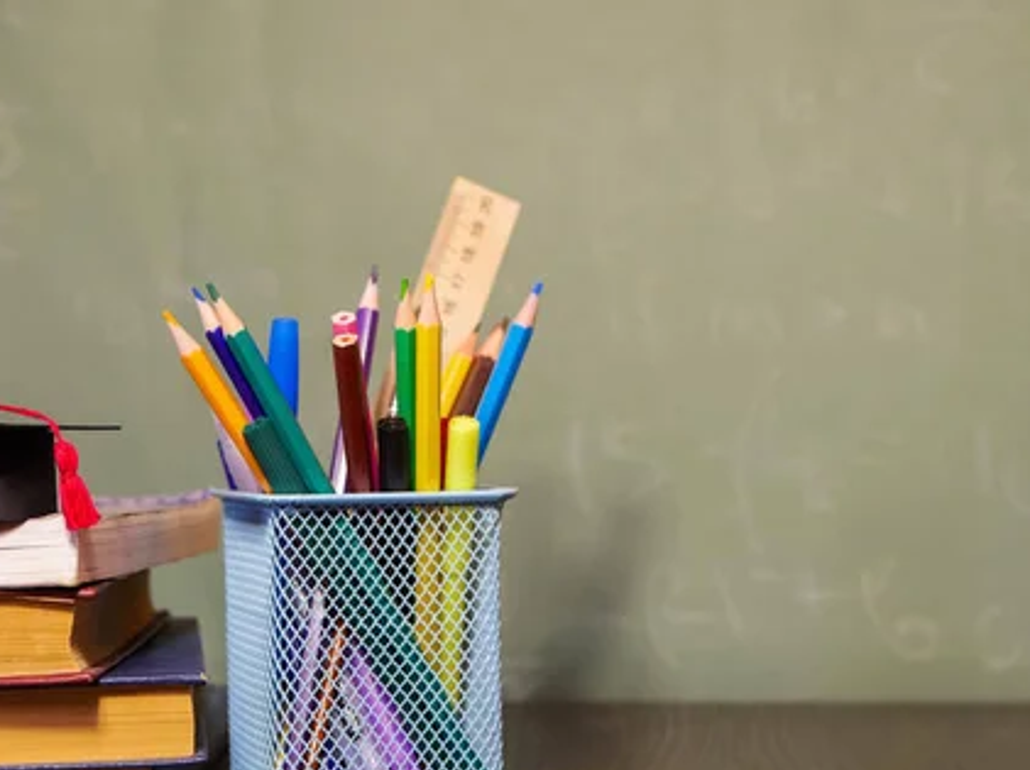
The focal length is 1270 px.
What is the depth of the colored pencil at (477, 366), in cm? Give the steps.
Edge pixels: (503, 318), (461, 414)
Physical size parallel to the image plane ≈ 4.6 cm
Size in the image = √((503 - 461)² + (414 - 318)²) = 105 px
Depth = focal length · physical size / size in the image = 1270 · 4.6 / 105 = 55.6 cm
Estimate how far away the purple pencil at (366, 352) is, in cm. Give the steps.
Edge pixels: (375, 266), (338, 489)
Physical size parallel to the image plane ≈ 10.0 cm
Size in the image = √((375 - 338)² + (489 - 266)²) = 226 px
Depth = focal length · physical size / size in the image = 1270 · 10.0 / 226 = 56.2 cm
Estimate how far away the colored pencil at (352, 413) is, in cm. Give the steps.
Edge pixels: (347, 334), (362, 492)
Physical size parallel to the image plane ≈ 6.5 cm
Size in the image = √((362 - 347)² + (492 - 334)²) = 159 px
Depth = focal length · physical size / size in the image = 1270 · 6.5 / 159 = 51.9 cm
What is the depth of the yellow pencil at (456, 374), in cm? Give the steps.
Edge pixels: (476, 330), (440, 415)
Physical size parallel to the image plane ≈ 4.1 cm
Size in the image = √((476 - 440)² + (415 - 330)²) = 92 px
Depth = focal length · physical size / size in the image = 1270 · 4.1 / 92 = 56.6 cm
